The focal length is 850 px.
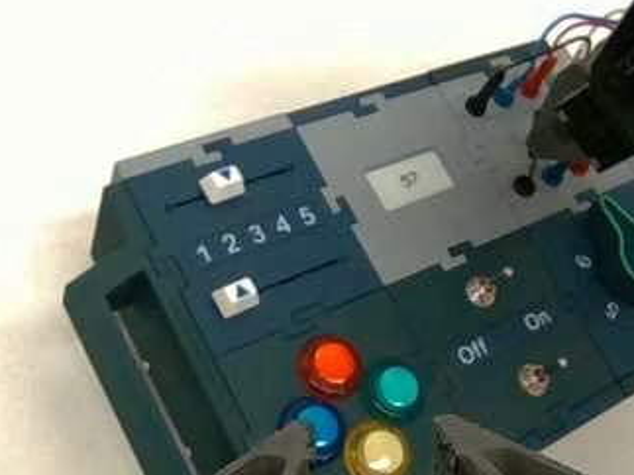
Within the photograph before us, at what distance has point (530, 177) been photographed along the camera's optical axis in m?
0.499

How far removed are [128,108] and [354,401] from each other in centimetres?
24.8

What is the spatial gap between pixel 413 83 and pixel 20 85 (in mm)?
236

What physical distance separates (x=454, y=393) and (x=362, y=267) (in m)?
0.079

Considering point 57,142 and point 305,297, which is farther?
point 57,142

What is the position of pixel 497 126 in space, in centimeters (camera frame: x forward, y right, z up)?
(51.3, 10.8, 6.5)

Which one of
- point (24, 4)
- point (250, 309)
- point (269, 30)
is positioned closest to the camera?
point (250, 309)

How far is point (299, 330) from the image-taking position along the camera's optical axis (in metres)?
0.411

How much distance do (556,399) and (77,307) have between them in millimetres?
246

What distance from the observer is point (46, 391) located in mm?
445

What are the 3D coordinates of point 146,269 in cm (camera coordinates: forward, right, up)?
(40.1, -8.0, -1.6)

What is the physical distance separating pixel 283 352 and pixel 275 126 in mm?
128

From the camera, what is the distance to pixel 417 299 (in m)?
0.441

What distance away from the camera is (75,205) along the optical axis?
0.497 m

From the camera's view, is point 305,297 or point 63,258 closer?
point 305,297

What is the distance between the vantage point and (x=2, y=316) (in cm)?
45.5

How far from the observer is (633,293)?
47.2 cm

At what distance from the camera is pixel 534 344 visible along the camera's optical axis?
1.479 ft

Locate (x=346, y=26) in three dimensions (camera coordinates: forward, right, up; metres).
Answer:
(0.629, 0.021, 0.152)

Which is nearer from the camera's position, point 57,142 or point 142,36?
point 57,142

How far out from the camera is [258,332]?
404 millimetres

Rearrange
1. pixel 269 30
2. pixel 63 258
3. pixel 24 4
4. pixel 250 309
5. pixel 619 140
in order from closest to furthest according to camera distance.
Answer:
pixel 619 140
pixel 250 309
pixel 63 258
pixel 24 4
pixel 269 30

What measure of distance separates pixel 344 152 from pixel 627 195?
0.183m
